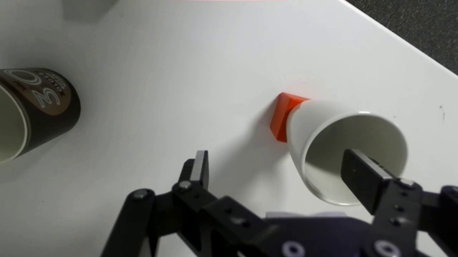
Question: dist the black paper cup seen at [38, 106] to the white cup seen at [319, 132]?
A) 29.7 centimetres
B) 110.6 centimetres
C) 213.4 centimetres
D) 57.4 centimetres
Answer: A

